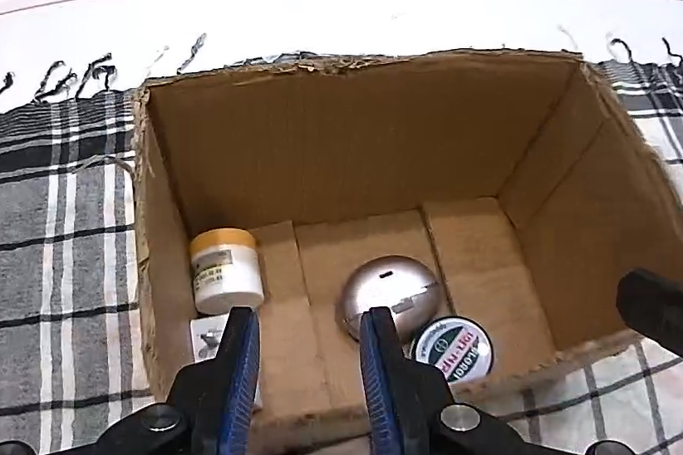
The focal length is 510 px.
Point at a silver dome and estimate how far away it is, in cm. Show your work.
Pixel: (387, 291)
Endpoints: (360, 267), (415, 334)
Size in pixels = √((415 − 360)² + (334 − 267)²) = 87 px
True size ≈ 5.3 cm
Distance from the camera = focal length × true size / size in pixels = 510 × 5.3 / 87 = 31.1 cm
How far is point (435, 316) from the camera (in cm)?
31.1
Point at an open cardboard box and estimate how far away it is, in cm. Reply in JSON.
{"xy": [639, 162], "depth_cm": 21.8}
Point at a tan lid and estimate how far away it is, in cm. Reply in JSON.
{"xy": [223, 239], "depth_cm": 28.5}
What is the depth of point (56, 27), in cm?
45.9
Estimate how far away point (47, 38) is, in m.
0.449
